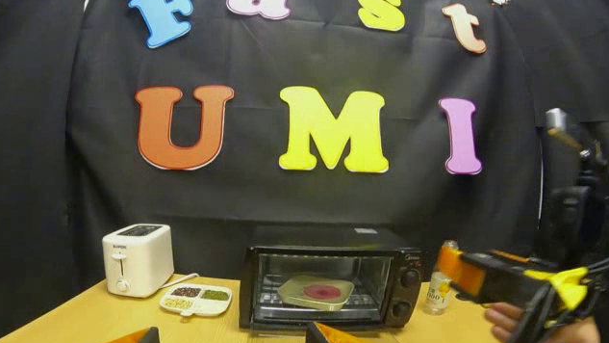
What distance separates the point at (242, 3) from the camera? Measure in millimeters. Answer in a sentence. The point at (242, 3) sits about 875 mm away.
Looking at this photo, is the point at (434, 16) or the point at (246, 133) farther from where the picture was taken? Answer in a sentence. I think the point at (434, 16).
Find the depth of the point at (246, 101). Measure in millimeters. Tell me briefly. About 877 mm from the camera.
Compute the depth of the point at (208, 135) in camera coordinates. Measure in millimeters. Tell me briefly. Around 844 mm.
